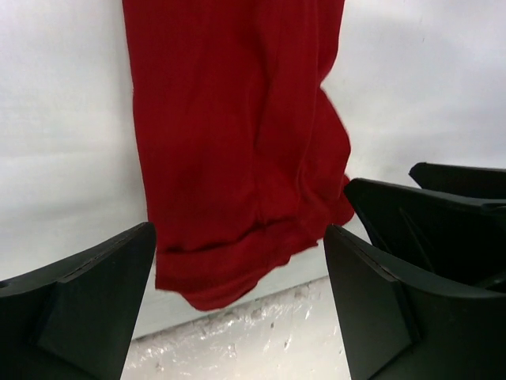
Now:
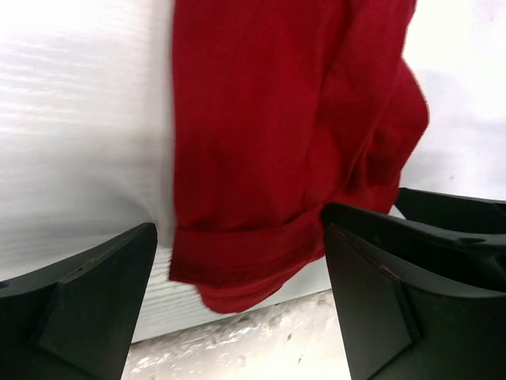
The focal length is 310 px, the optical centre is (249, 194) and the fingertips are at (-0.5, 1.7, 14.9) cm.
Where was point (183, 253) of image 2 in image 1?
[164, 270]
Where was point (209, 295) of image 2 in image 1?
[193, 298]
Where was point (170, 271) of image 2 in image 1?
[157, 283]
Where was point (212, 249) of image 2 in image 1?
[187, 265]
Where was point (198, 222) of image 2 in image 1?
[173, 247]
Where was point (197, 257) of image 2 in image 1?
[176, 271]
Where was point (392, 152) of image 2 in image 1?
[326, 175]
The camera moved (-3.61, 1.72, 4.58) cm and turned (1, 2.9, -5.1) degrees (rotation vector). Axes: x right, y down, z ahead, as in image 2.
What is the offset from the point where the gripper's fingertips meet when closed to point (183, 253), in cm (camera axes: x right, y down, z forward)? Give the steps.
Same point in image 1: (164, 270)
Lens distortion: small
Without the rotation = (164, 270) rotated by (-1, -2.9, 5.1) degrees = (140, 268)
Shift in x = 140 - 183 = -43 px
Pixels from centre = 140 - 249 = -109 px
Depth = (focal length * move right - pixels from centre * move ahead) / shift = (310 * (-3.61) - (-109) * 4.58) / (-43) = (-1119.1 - (-499.22)) / (-43) = -619.88 / (-43) = 14.4 cm
Right of the camera = (x - centre x) * depth / focal length = (183 - 249) * 14.4 / 310 = -3.1 cm
Down from the camera = (y - centre y) * depth / focal length = (253 - 194) * 14.4 / 310 = 2.7 cm
From the fingertips = (right, down, depth) - fingertips = (-3.1, 2.7, 14.4) - (-0.5, 1.7, 14.9) = (-2.6, 1.0, -0.5) cm
Is that point where the fingertips would close? maybe
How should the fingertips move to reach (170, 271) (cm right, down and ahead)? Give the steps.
Same point in image 1: (157, 283)
Lens distortion: small
Without the rotation = (157, 283) rotated by (-1, -2.9, 5.1) degrees = (131, 281)
Shift in x = 131 - 170 = -39 px
Pixels from centre = 131 - 249 = -118 px
Depth = (focal length * move right - pixels from centre * move ahead) / shift = (310 * (-3.61) - (-118) * 4.58) / (-39) = (-1119.1 - (-540.44)) / (-39) = -578.66 / (-39) = 14.8 cm
Right of the camera = (x - centre x) * depth / focal length = (170 - 249) * 14.8 / 310 = -3.8 cm
Down from the camera = (y - centre y) * depth / focal length = (271 - 194) * 14.8 / 310 = 3.7 cm
From the fingertips = (right, down, depth) - fingertips = (-3.8, 3.7, 14.8) - (-0.5, 1.7, 14.9) = (-3.3, 2.0, -0.1) cm
Is that point where the fingertips would close? maybe
